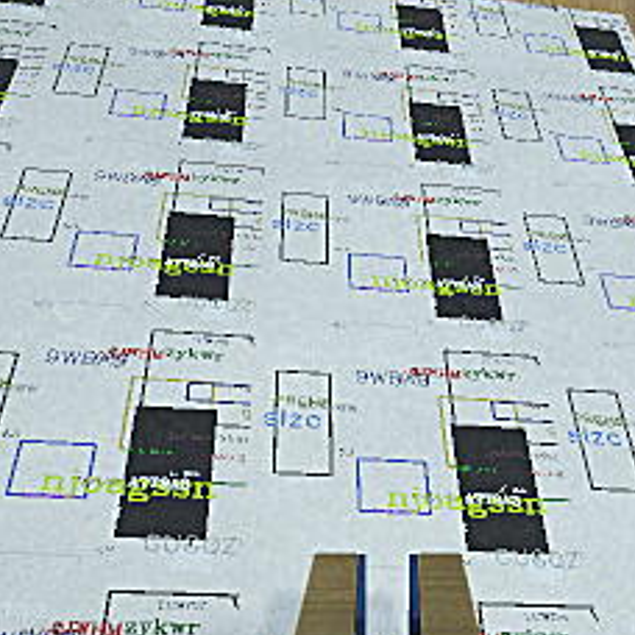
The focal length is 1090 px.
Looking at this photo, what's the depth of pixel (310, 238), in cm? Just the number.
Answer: 25.1
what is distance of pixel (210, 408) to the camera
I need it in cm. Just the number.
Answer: 21.0
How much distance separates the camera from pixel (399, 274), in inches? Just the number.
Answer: 9.6
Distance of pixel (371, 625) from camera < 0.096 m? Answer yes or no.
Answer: No
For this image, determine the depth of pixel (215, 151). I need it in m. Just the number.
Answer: 0.272
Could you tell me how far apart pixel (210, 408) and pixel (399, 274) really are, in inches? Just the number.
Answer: 2.3
